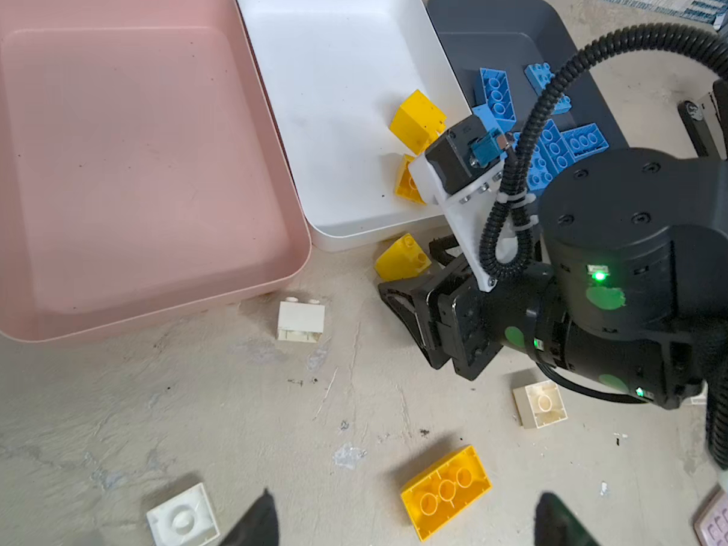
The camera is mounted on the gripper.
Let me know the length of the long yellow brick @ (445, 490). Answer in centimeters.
6.4 centimeters
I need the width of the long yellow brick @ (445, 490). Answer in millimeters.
38 millimeters
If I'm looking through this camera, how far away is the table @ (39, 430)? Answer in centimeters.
24.5 centimeters
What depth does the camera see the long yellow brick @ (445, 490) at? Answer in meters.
0.291 meters
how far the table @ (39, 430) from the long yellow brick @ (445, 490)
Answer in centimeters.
26.1 centimeters
